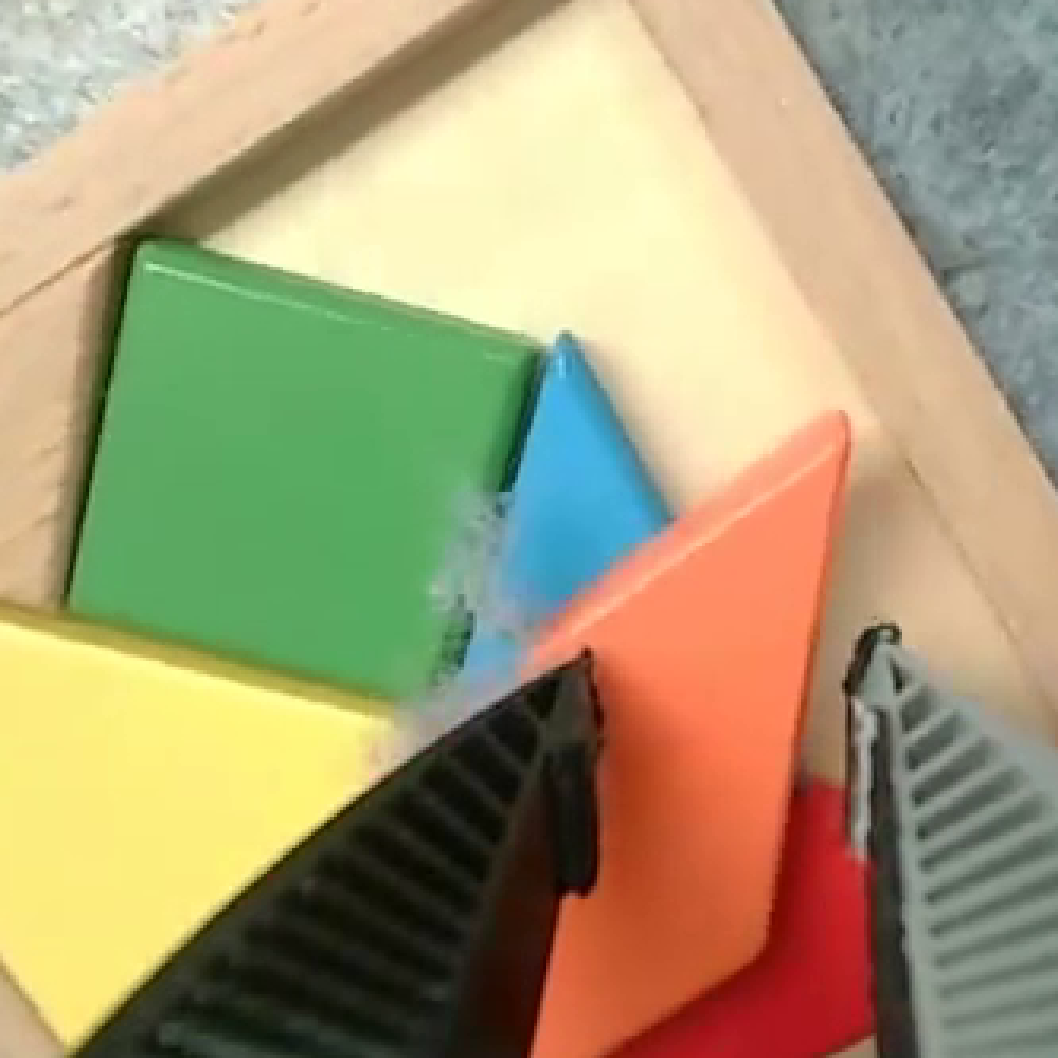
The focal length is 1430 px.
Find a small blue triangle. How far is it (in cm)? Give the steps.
Pixel: (586, 506)
Opposite edges: (510, 502), (648, 538)
Size in pixels = sqrt((648 - 510)^2 + (538 - 502)^2) = 143 px
True size ≈ 1.3 cm
Distance from the camera = focal length * true size / size in pixels = 1430 * 1.3 / 143 = 13.0 cm
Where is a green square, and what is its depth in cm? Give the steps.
Pixel: (303, 443)
Opposite edges: (239, 659), (342, 289)
Size in pixels = sqrt((342 - 239)^2 + (659 - 289)^2) = 384 px
True size ≈ 3.6 cm
Distance from the camera = focal length * true size / size in pixels = 1430 * 3.6 / 384 = 13.4 cm
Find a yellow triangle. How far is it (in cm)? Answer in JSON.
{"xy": [90, 779], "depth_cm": 13.6}
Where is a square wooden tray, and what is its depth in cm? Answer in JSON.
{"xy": [535, 109], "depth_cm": 12.8}
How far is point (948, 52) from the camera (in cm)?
12.8
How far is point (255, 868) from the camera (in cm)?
13.8
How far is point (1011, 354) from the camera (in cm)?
13.4
